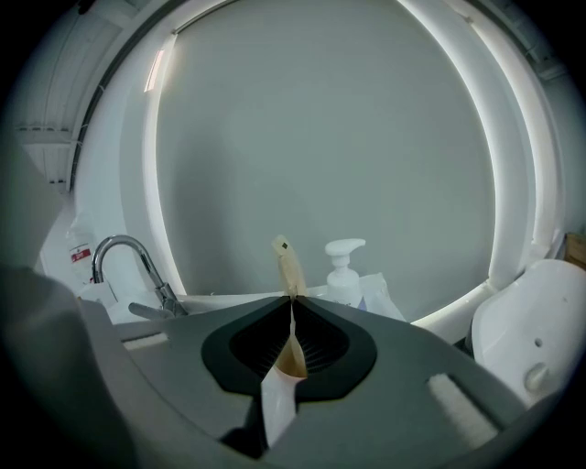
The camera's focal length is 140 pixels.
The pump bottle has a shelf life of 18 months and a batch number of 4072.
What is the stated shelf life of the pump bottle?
18 months

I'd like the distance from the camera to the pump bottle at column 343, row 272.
About 17.6 centimetres.

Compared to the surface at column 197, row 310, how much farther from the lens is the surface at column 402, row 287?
About 10.2 centimetres.

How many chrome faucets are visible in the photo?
There is one chrome faucet visible.

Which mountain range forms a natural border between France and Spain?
The Pyrenees form a natural border between France and Spain.

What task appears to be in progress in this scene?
Handling a beige-handled object

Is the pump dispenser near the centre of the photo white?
Yes, it is white.

